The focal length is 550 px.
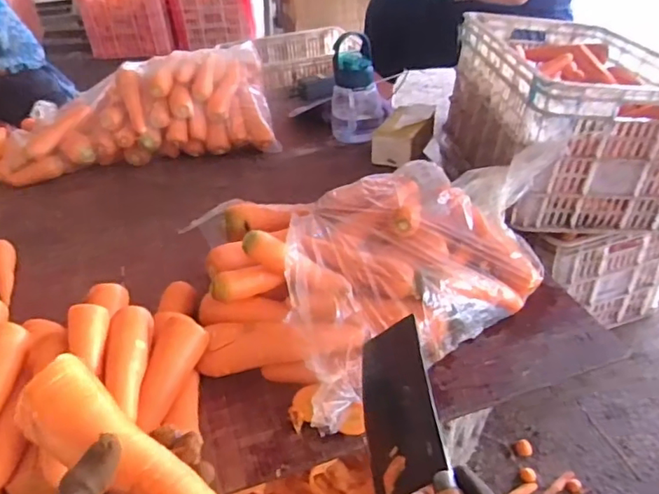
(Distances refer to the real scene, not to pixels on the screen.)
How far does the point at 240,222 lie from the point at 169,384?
311 millimetres

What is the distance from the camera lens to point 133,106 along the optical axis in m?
1.141

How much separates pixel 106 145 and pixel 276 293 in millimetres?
634

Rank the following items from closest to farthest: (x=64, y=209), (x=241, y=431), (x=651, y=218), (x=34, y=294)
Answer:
1. (x=241, y=431)
2. (x=34, y=294)
3. (x=651, y=218)
4. (x=64, y=209)

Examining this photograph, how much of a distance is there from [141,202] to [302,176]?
31.6cm

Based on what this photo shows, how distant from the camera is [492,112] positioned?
1.029 m

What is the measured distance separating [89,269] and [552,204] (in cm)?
78.8

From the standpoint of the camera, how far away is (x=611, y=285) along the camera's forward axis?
110.3 centimetres

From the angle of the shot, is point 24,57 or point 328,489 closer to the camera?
point 328,489

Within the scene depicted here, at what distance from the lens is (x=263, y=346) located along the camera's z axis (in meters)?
0.691

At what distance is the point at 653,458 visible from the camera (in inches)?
36.97

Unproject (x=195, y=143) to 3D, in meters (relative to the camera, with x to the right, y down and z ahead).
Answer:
(-0.282, -0.218, 1.170)

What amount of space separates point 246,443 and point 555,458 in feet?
1.990

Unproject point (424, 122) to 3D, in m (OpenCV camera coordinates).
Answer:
(0.195, -0.255, 1.123)

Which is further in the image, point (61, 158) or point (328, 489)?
point (61, 158)

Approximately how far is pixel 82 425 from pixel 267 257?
38.3cm

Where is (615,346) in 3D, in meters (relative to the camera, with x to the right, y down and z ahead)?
(0.385, 0.134, 0.732)

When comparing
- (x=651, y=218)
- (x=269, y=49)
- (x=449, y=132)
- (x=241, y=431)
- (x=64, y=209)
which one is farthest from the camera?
(x=269, y=49)

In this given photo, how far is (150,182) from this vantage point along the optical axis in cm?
112.7

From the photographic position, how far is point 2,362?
61.3 centimetres

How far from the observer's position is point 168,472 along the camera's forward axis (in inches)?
14.03

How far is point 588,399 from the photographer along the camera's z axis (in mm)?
1034

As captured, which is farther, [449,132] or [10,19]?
[10,19]
